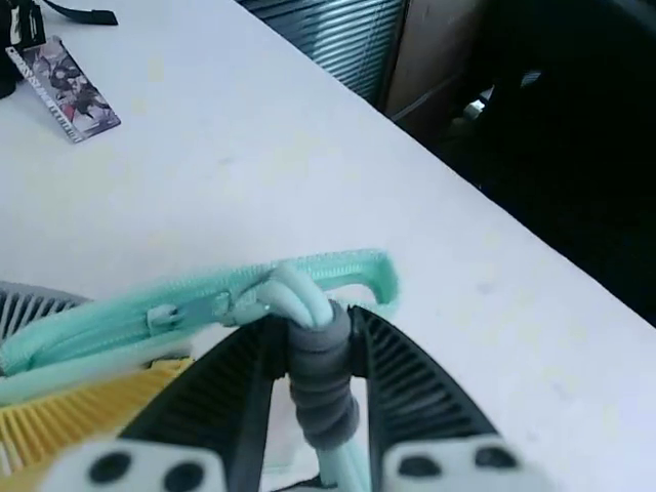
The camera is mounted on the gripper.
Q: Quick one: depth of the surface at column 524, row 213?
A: 76.1cm
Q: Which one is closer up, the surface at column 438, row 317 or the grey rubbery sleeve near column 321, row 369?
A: The grey rubbery sleeve near column 321, row 369
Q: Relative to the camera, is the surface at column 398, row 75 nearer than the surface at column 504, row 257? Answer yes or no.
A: No
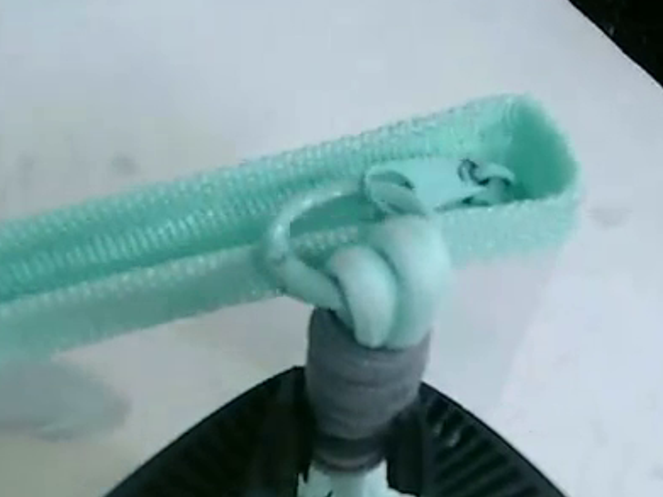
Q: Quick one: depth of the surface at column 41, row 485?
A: 27.7cm
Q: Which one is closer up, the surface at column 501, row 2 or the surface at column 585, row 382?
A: The surface at column 585, row 382
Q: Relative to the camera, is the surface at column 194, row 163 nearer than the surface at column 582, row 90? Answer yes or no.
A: Yes
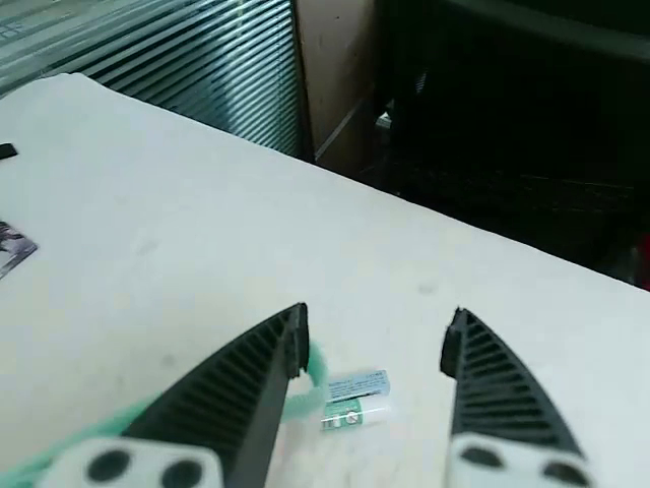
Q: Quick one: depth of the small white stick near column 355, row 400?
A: 35.5cm
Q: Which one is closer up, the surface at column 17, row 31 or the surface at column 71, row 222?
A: The surface at column 71, row 222
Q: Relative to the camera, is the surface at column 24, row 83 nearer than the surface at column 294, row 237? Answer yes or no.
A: No
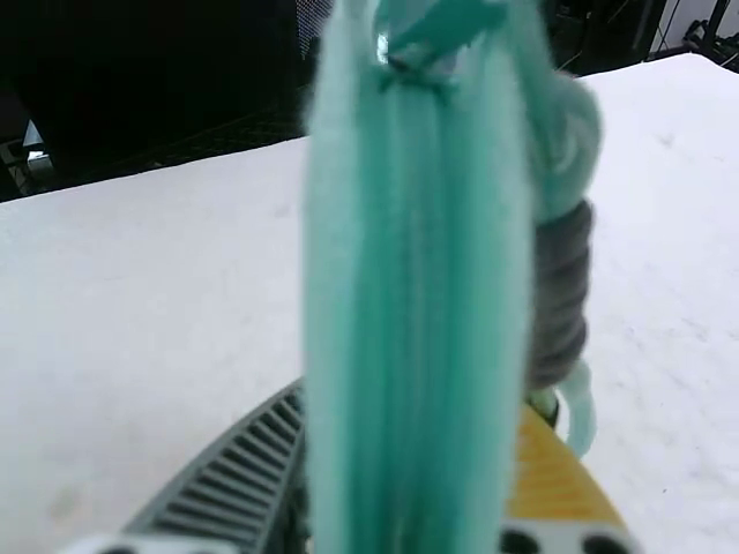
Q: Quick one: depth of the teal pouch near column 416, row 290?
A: 11.6cm
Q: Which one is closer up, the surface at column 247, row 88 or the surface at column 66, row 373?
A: The surface at column 66, row 373
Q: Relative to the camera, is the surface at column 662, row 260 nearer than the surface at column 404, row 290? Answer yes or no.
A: No
